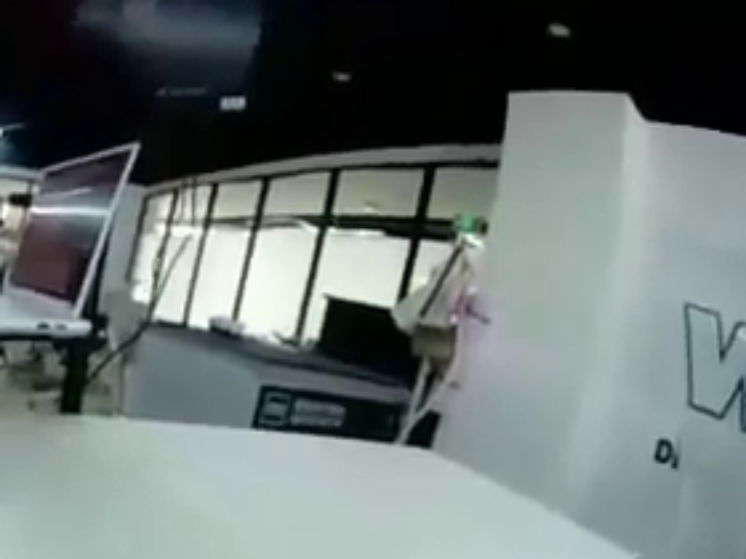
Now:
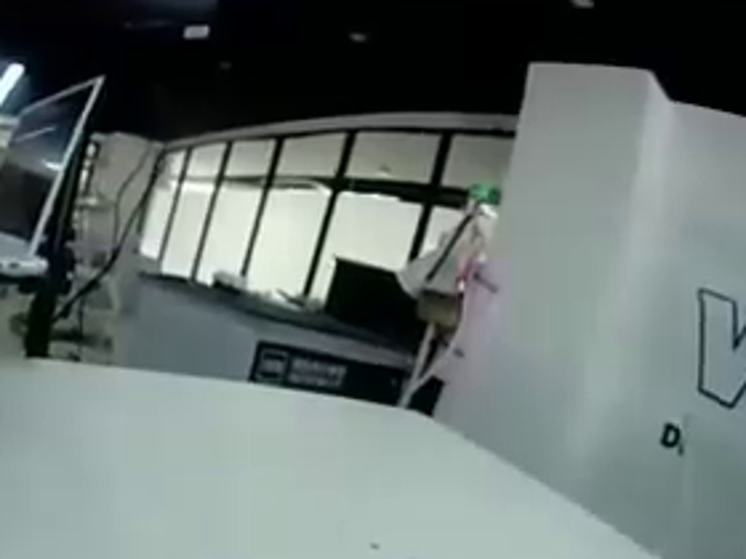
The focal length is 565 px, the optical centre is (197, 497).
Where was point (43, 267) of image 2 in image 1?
[88, 328]
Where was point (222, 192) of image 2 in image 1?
[210, 235]
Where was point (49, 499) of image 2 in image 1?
[138, 554]
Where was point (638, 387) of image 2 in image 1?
[630, 406]
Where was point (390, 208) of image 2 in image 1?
[377, 244]
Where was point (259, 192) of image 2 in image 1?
[247, 234]
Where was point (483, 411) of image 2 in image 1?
[481, 441]
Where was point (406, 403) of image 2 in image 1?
[405, 438]
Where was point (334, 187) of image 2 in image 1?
[320, 225]
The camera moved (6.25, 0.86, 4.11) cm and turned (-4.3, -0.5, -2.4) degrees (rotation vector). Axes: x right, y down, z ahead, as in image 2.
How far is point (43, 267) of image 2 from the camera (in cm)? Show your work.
In image 1: (88, 328)
Lens distortion: too large to triangulate
Depth ≈ 63.0 cm
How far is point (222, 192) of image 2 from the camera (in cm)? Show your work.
In image 1: (210, 235)
Lens distortion: too large to triangulate
Depth ≈ 508.8 cm
